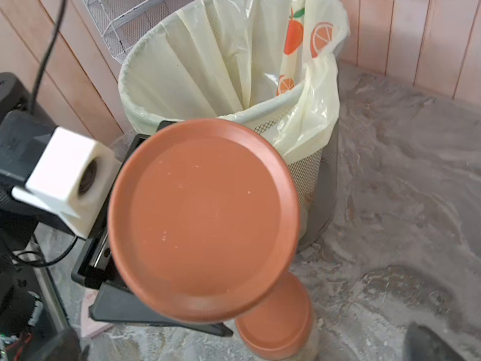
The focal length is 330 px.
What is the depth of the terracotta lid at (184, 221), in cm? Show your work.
True span ≈ 7.6 cm
Endpoints: (108, 221), (298, 221)
Span in pixels = 298 − 108 = 190 px
Depth = focal length × true span ÷ span in pixels = 330 × 7.6 ÷ 190 = 13.2 cm
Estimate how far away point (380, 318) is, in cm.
41.9
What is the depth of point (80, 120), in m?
0.789
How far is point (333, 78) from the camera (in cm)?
28.6
